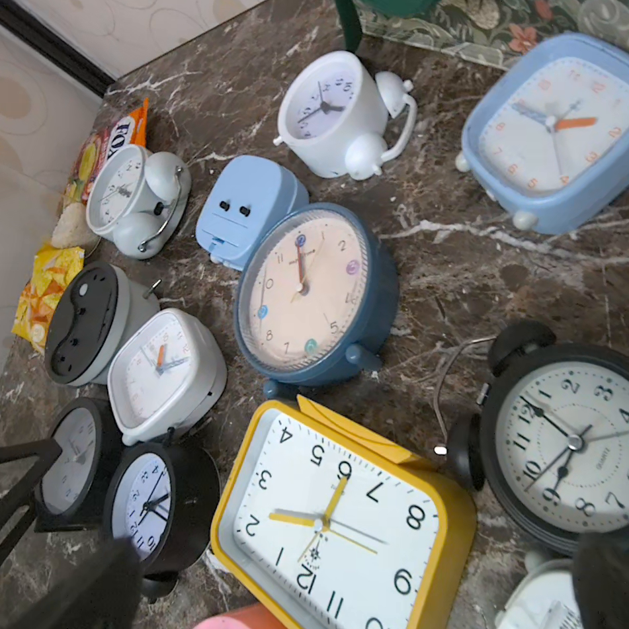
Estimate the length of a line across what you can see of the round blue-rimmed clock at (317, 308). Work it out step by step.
True size ≈ 12.6 cm
Edge pixels: (290, 214), (339, 382)
Apparent size = √((339 - 290)² + (382 - 214)²) = 175 px
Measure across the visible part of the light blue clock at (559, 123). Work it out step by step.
True size ≈ 9.5 cm
Edge pixels: (508, 72), (624, 189)
Apparent size = √((624 - 508)² + (189 - 72)²) = 165 px
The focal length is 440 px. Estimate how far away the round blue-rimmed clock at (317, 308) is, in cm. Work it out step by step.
Distance from the camera = focal length · true size / apparent size = 440 · 12.6 / 175 = 31.7 cm
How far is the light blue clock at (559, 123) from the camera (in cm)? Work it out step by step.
Distance from the camera = focal length · true size / apparent size = 440 · 9.5 / 165 = 25.3 cm
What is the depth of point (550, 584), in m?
0.182
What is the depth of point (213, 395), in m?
0.366
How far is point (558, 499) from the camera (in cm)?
18.7
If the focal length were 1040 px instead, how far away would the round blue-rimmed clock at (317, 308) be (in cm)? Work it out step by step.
Distance from the camera = focal length · true size / apparent size = 1040 · 12.6 / 175 = 74.9 cm
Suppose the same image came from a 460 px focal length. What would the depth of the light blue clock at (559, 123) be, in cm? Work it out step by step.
Distance from the camera = focal length · true size / apparent size = 460 · 9.5 / 165 = 26.5 cm
